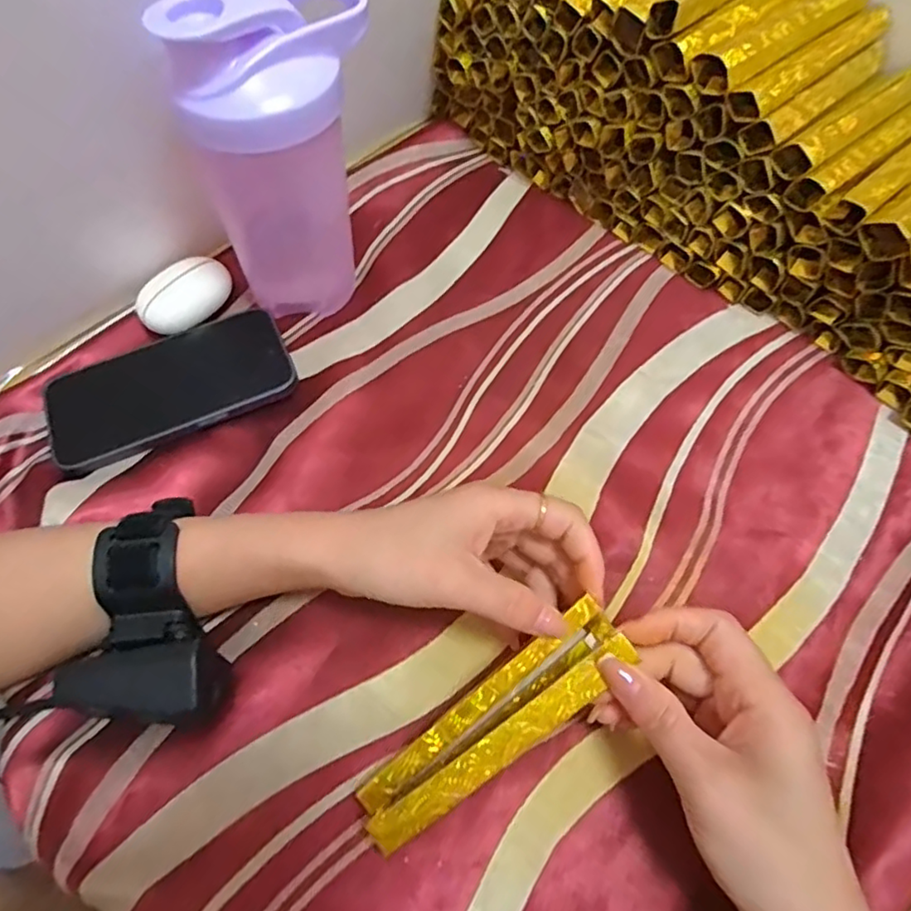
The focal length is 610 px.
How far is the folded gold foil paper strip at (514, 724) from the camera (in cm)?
25.7
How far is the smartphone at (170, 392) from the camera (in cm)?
37.9
